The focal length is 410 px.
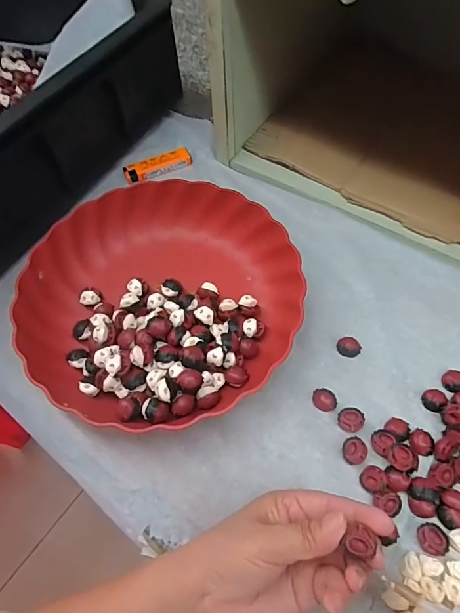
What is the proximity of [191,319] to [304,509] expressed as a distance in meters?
0.17

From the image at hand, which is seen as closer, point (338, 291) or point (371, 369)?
point (371, 369)

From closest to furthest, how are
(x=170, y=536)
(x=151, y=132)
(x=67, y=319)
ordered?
(x=170, y=536) → (x=67, y=319) → (x=151, y=132)

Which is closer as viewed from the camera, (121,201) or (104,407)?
(104,407)

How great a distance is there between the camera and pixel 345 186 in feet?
1.51

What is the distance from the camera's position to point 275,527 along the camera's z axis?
25.1 cm

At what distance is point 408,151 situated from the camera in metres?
0.52

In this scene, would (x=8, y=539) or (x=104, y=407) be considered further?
(x=8, y=539)

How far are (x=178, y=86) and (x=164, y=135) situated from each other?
7.5cm

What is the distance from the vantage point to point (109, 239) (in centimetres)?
42.7

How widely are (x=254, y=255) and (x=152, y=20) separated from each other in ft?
0.96

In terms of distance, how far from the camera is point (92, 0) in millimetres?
472

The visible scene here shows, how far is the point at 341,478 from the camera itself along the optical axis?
31.1cm

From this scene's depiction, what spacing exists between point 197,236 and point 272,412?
0.661 ft

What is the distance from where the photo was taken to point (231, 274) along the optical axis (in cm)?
41.3

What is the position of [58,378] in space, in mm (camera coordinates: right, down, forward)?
(-142, 59, 336)

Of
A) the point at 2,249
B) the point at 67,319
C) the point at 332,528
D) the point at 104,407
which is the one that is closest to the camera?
the point at 332,528

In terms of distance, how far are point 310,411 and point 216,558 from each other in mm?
134

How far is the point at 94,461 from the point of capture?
0.33m

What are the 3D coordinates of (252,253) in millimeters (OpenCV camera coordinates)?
(22, -53, 408)

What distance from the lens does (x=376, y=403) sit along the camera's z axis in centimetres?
34.1

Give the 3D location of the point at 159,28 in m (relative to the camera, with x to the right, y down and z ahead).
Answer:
(-0.081, -0.320, 0.471)

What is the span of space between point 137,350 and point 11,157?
0.22 m
